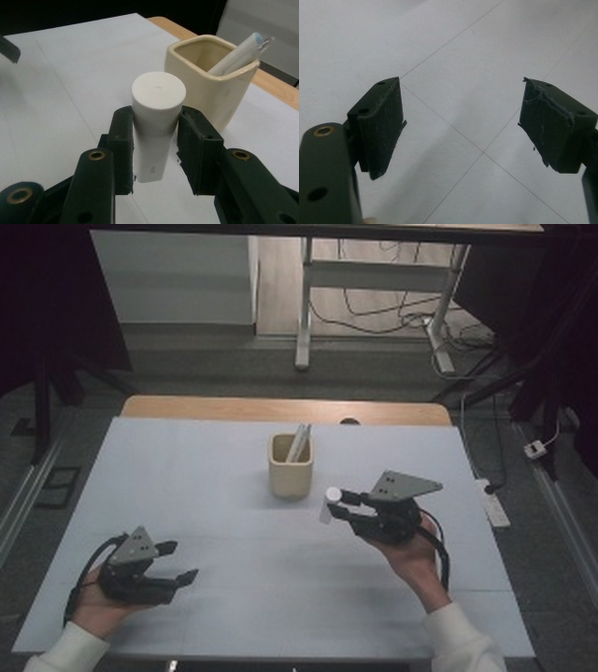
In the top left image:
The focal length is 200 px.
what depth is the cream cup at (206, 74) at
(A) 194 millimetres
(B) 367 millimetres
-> (A)
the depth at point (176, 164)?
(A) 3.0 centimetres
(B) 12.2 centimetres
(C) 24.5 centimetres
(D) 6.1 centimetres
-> (C)
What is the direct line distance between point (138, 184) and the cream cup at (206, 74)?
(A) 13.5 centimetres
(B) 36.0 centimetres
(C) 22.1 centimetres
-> (A)
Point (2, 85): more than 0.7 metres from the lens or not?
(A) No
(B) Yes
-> (A)
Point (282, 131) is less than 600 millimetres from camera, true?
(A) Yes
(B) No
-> (A)
